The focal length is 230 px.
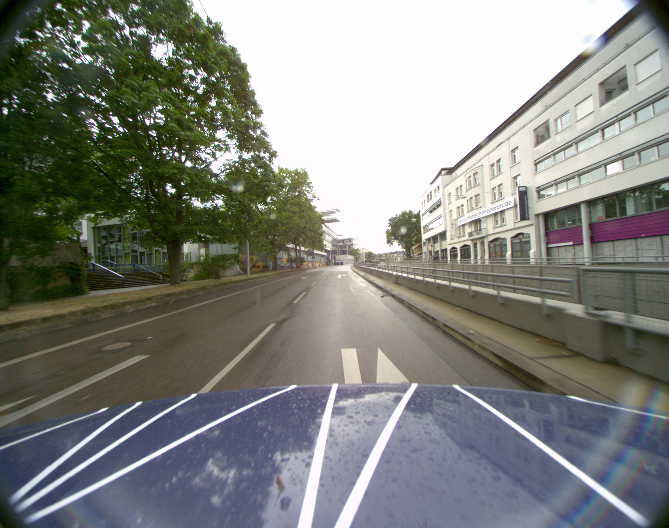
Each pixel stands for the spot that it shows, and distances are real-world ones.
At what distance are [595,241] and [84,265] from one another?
4098cm

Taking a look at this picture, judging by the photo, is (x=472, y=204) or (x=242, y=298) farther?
(x=472, y=204)

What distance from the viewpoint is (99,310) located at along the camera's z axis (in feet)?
26.4

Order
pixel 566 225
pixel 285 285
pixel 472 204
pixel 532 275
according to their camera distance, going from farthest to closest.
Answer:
pixel 472 204 → pixel 566 225 → pixel 285 285 → pixel 532 275

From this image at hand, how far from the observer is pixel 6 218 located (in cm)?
665

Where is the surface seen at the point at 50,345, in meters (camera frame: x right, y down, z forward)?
(-6.62, 1.82, 5.45)

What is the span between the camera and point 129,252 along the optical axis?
116 feet

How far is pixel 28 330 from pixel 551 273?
20.3 m

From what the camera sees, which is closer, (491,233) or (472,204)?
(491,233)

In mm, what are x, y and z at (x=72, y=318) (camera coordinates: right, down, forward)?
(-8112, 1586, 7231)

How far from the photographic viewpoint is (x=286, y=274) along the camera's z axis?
3002 centimetres

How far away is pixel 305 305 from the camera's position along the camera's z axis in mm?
9081

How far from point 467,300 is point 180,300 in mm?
12010

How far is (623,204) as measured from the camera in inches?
904

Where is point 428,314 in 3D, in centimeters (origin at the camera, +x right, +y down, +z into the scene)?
(250, 128, 634)

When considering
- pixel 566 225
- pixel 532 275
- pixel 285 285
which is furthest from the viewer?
pixel 566 225

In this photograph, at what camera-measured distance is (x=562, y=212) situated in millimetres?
25887

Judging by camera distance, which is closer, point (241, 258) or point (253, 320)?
point (253, 320)

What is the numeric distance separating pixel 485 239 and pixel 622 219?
16.3m

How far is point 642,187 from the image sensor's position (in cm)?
1799

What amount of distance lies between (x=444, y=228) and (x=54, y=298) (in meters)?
52.3

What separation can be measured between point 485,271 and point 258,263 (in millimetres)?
32736

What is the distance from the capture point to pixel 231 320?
7.17 m
